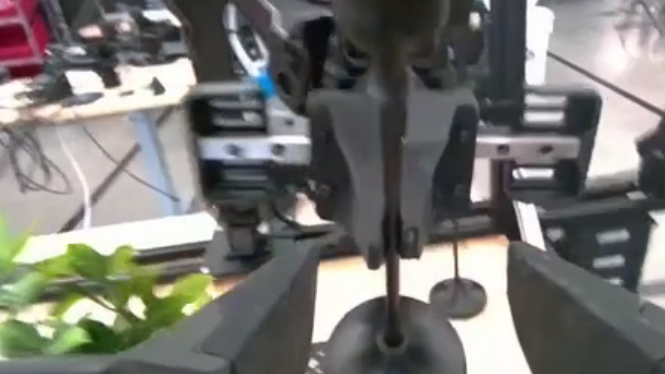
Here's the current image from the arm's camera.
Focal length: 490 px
black candle holder (x, y): (396, 359)
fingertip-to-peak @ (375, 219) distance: Peak not visible
